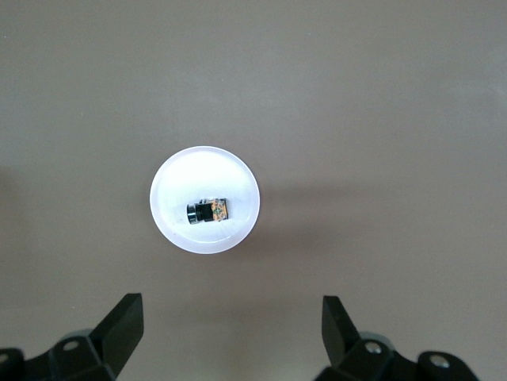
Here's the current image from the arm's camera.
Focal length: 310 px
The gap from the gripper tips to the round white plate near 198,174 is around 380 mm.
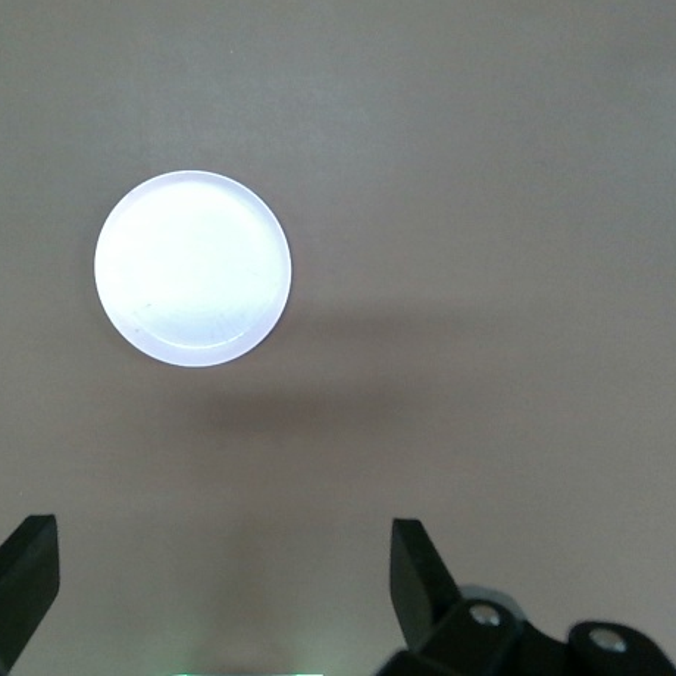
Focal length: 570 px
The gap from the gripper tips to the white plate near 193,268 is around 407 mm.
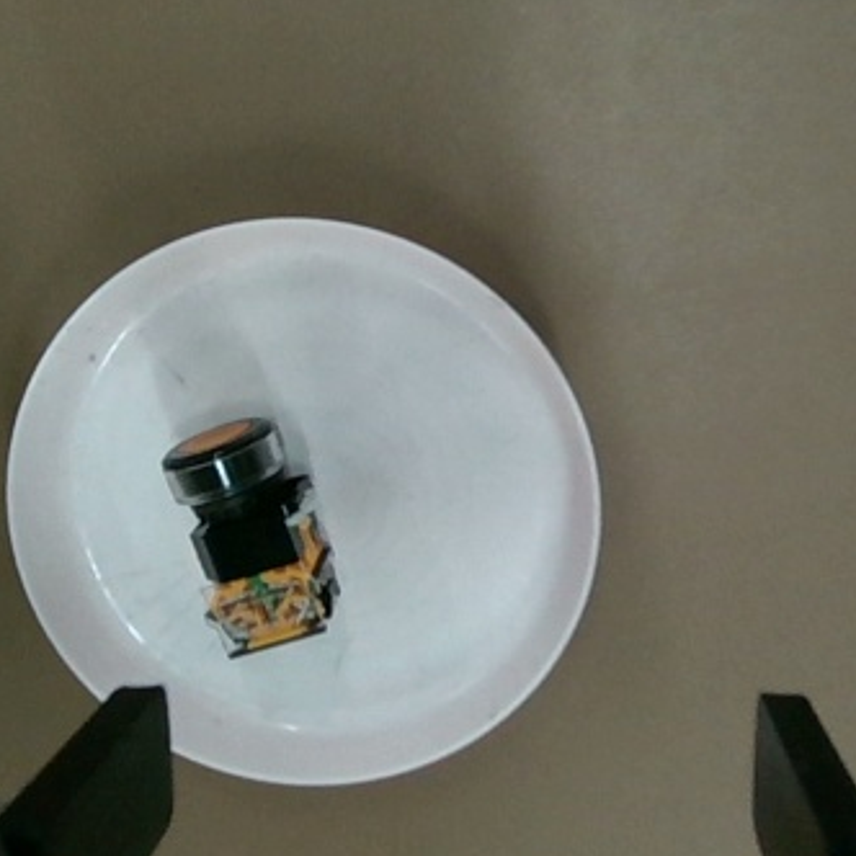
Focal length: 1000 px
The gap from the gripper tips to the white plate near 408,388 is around 164 mm.
